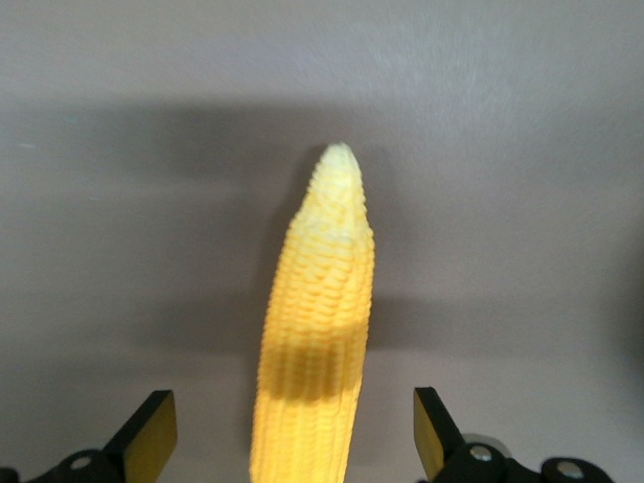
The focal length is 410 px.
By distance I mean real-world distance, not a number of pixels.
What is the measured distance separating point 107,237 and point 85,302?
0.037 metres

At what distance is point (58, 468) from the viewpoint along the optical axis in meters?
0.100

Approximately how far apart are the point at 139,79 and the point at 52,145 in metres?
0.049

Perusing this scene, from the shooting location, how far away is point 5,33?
0.159 metres

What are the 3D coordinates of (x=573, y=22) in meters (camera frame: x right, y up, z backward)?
(0.097, 0.084, -0.156)

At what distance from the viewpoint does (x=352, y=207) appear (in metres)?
0.151

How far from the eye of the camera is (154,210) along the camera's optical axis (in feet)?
0.594

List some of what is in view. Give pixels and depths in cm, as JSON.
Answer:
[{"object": "corn", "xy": [315, 308], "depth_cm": 14.8}]

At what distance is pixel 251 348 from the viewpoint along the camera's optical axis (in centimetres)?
20.3

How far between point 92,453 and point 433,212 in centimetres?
15.0

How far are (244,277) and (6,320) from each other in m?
0.123

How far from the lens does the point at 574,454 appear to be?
0.729 feet

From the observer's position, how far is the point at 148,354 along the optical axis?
0.672 ft

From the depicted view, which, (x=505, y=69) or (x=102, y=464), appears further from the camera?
(x=505, y=69)

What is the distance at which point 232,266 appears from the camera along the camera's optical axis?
7.44 inches

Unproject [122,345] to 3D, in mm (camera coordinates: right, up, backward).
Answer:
(-101, -53, -203)

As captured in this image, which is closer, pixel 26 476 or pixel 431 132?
pixel 431 132

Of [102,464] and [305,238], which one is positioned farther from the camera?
[305,238]
